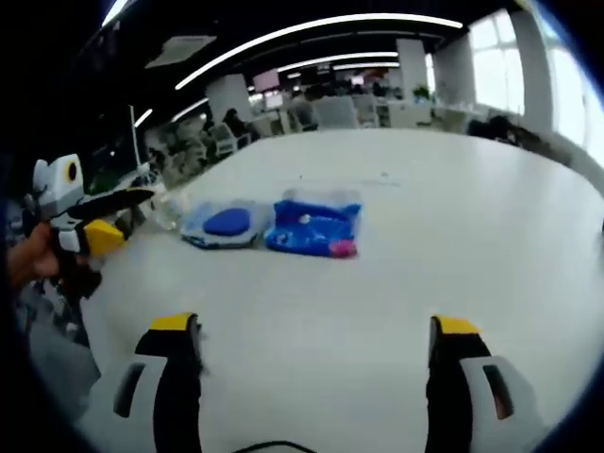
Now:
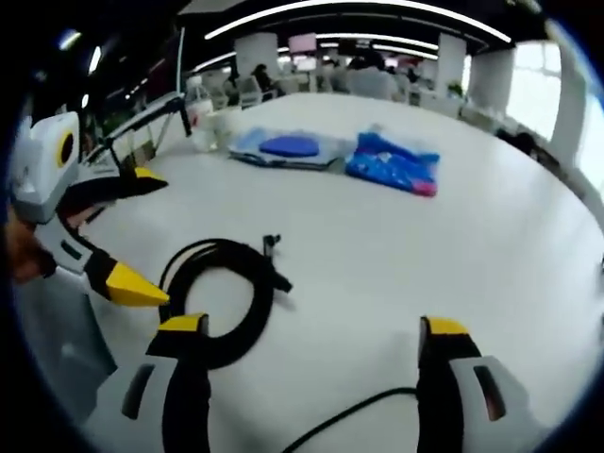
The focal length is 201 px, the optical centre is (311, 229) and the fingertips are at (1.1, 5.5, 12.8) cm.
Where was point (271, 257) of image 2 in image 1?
[197, 342]
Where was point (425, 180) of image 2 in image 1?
[343, 240]
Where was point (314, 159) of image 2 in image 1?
[241, 237]
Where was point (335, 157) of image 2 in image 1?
[256, 232]
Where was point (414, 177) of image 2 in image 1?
[332, 240]
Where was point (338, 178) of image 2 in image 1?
[261, 254]
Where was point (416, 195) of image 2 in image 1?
[335, 258]
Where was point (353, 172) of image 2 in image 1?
[273, 245]
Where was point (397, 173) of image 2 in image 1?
[314, 238]
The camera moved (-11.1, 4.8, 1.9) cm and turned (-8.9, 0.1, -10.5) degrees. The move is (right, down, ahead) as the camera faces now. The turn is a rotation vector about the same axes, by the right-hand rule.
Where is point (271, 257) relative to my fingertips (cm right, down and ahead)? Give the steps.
Match in image 1: (197, 342)
Lens distortion: too large to triangulate
Estimated depth: about 16.6 cm
Right of the camera = (x - centre x) * depth / focal length = (271 - 311) * 16.6 / 201 = -3.3 cm
Down from the camera = (y - centre y) * depth / focal length = (257 - 229) * 16.6 / 201 = 2.3 cm
From the fingertips = (right, down, depth) - fingertips = (-3.3, 2.3, 16.6) - (1.1, 5.5, 12.8) = (-4.4, -3.2, 3.8) cm
Between the fingers? no
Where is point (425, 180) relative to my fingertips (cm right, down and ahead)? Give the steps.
Match in image 1: (343, 240)
Lens distortion: too large to triangulate
Estimated depth: about 23.5 cm
Right of the camera: about 15.4 cm
Down from the camera: about -6.7 cm
From the fingertips = (right, down, depth) - fingertips = (15.4, -6.7, 23.5) - (1.1, 5.5, 12.8) = (14.3, -12.2, 10.7) cm
Between the fingers? no
